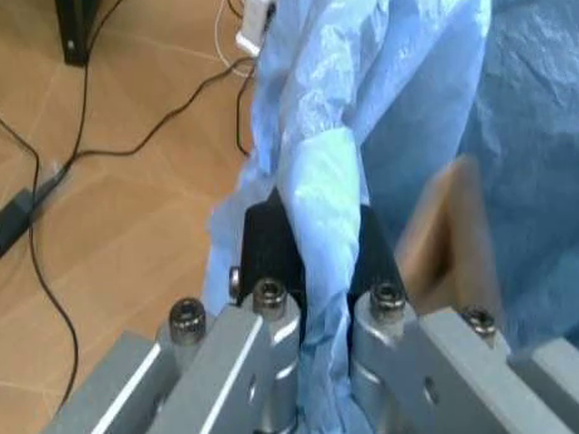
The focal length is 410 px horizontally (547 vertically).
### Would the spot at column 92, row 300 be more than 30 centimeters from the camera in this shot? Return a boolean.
true

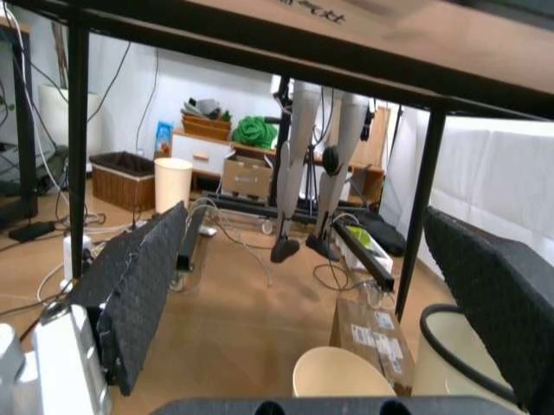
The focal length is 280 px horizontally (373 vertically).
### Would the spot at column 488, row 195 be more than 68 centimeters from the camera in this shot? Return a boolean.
true

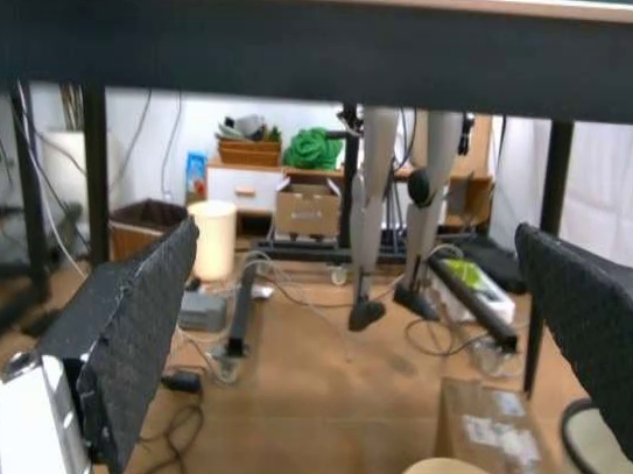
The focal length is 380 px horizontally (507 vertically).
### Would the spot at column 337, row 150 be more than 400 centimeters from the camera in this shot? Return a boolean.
false

